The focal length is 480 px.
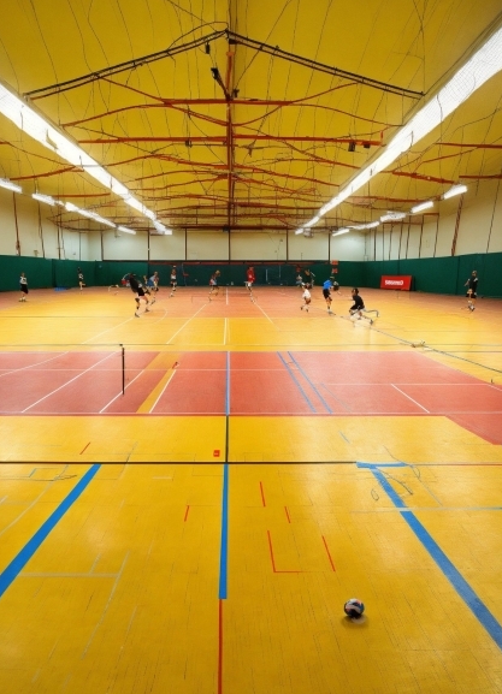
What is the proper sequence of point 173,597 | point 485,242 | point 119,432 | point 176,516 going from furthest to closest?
point 485,242 > point 119,432 > point 176,516 > point 173,597

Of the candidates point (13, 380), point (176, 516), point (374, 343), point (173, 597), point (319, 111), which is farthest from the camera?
point (319, 111)

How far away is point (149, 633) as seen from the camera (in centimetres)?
254

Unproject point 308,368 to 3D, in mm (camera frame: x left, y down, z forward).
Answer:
(-1129, 454, 9487)

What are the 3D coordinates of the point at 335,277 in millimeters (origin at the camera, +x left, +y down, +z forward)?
(-8126, -6637, 47545)

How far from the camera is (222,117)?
18.0 metres

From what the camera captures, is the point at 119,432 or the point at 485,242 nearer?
the point at 119,432

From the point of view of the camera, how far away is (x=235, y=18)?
38.6 ft

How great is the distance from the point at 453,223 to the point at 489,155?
1094 cm

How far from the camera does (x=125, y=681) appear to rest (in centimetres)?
221

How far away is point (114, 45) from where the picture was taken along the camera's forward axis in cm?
1262

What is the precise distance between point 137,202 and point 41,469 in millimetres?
25934

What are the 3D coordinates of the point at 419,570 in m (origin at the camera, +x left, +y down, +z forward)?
(-1.14, 1.53, 3.20)

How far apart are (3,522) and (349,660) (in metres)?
2.83

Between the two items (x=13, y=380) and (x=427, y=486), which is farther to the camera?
(x=13, y=380)

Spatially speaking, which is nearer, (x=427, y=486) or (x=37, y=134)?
(x=427, y=486)

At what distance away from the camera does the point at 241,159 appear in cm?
2408

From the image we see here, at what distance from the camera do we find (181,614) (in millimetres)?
2699

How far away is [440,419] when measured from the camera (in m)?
6.44

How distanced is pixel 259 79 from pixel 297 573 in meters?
15.3

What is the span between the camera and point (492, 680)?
91.7 inches

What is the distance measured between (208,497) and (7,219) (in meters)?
33.3

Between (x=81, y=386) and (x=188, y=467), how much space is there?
3.82 meters
